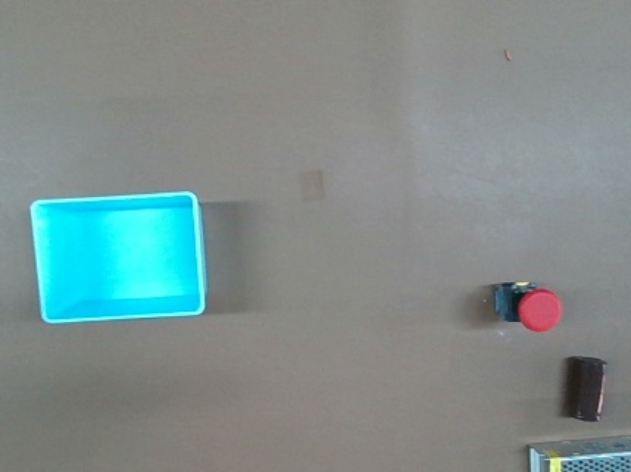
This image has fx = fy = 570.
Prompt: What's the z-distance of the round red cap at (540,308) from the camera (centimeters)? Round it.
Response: 50

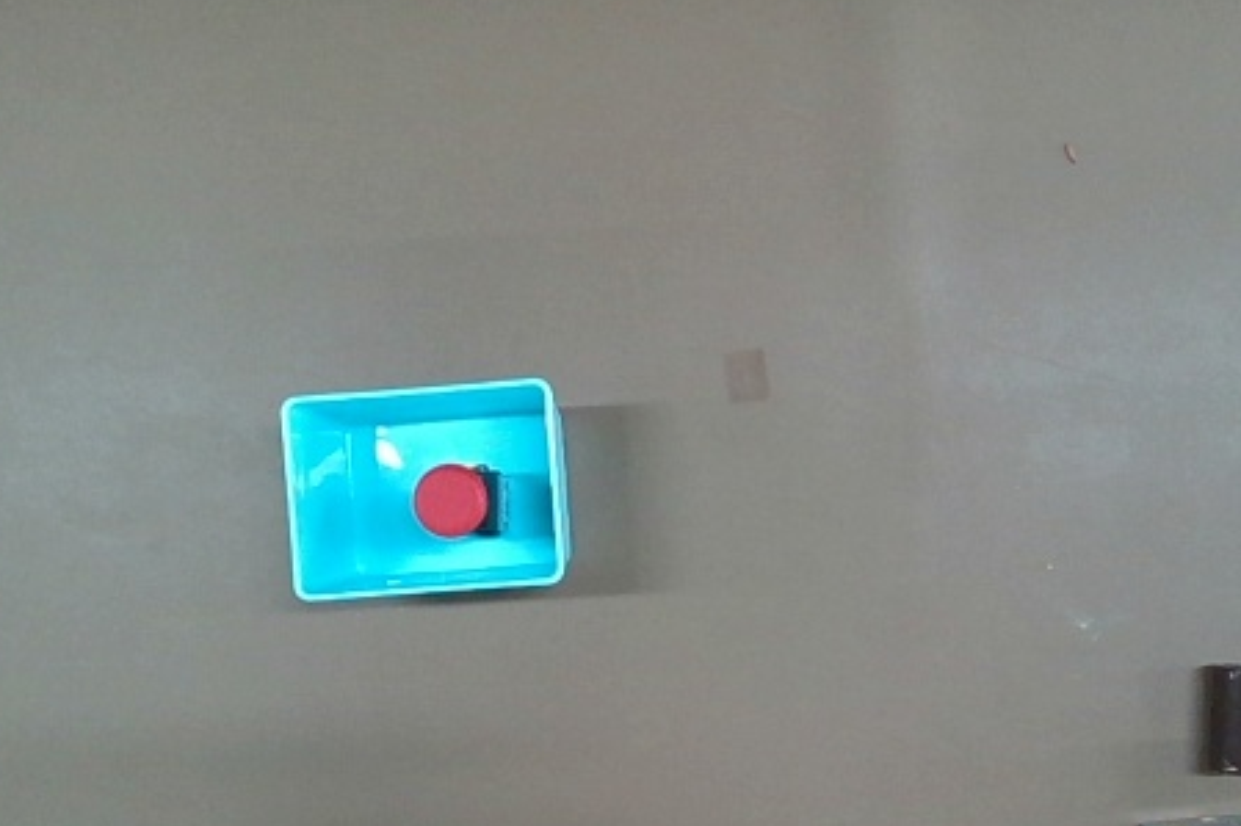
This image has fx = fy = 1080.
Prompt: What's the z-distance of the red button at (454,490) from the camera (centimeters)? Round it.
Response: 55

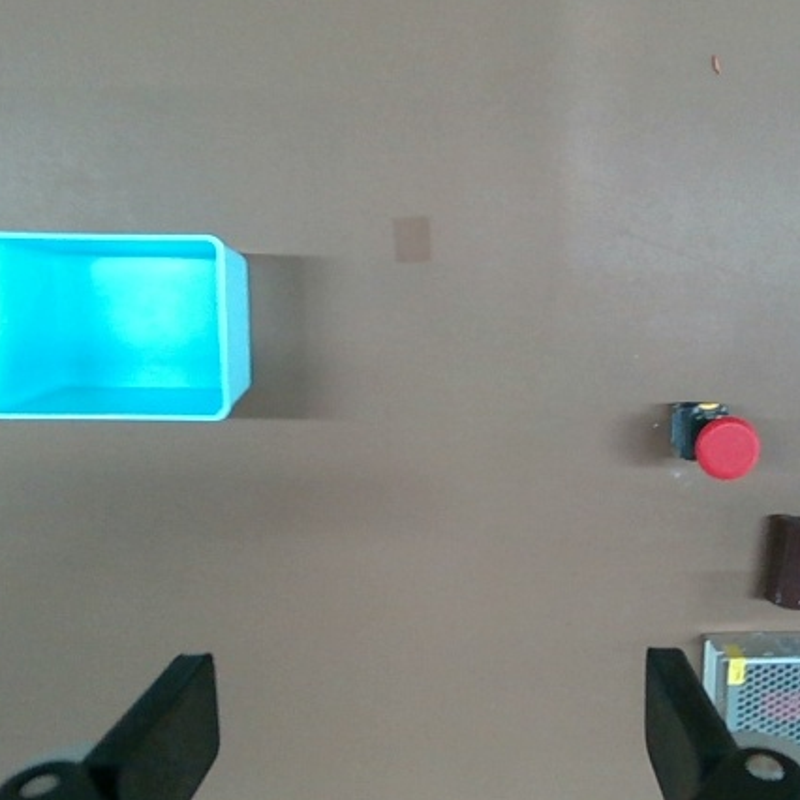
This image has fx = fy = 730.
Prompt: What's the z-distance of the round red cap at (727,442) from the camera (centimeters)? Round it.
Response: 43

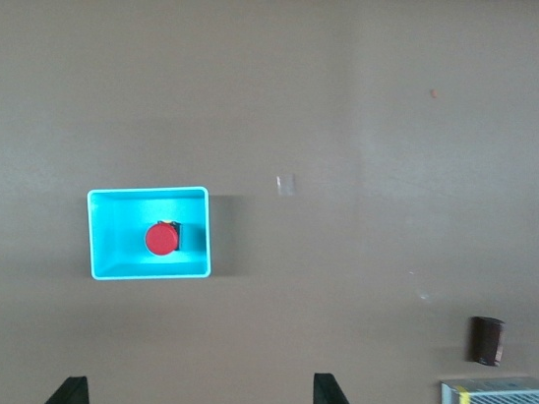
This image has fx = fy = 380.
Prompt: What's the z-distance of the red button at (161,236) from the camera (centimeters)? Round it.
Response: 45

